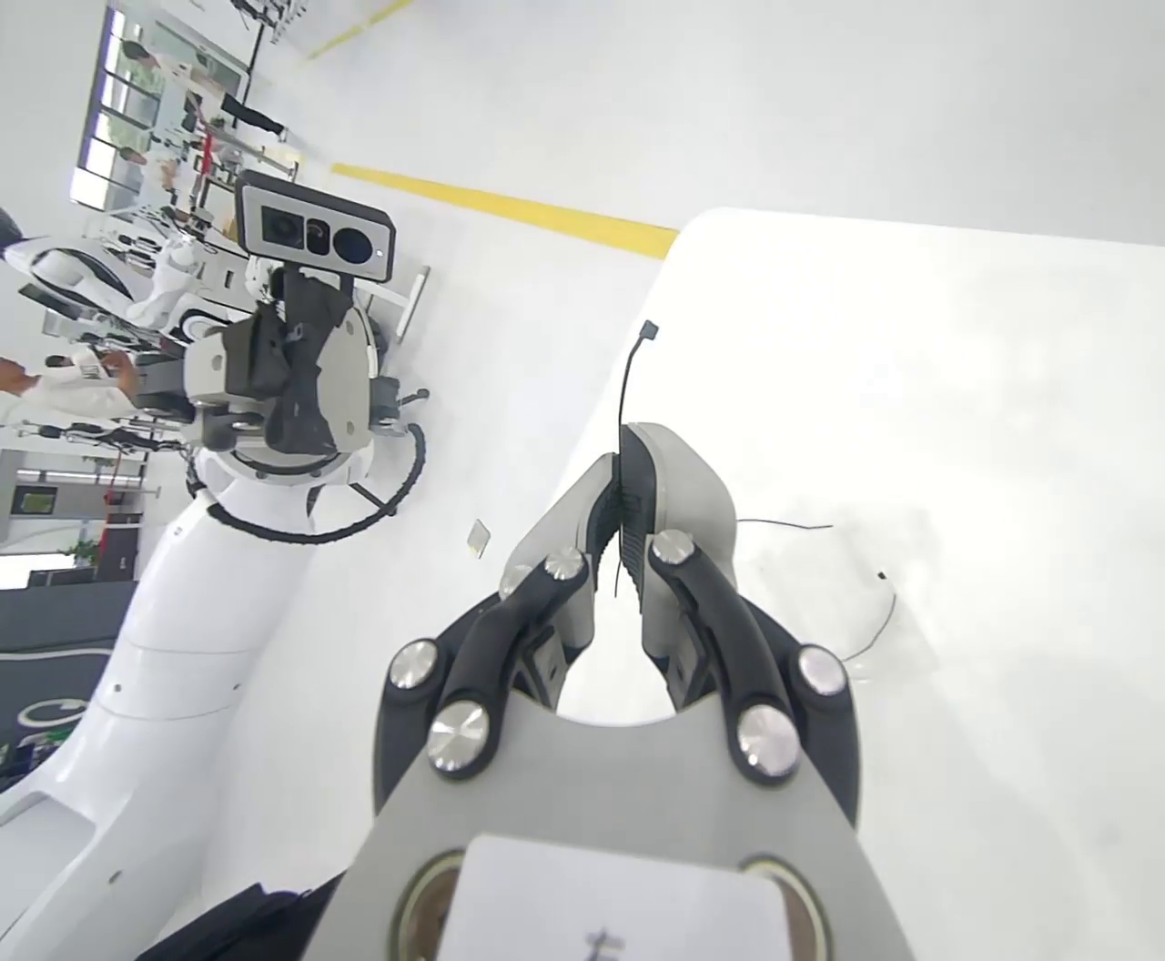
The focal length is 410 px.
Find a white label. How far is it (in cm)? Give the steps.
Position in the image: (528, 899)
Edge pixels: (454, 898), (781, 898)
Size in pixels = 781 - 454 = 327 px
Physical size: about 3.7 cm
Depth = focal length * physical size / size in pixels = 410 * 3.7 / 327 = 4.6 cm
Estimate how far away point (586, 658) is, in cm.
43.4
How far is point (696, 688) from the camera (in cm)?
7.3
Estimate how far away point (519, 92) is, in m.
2.124
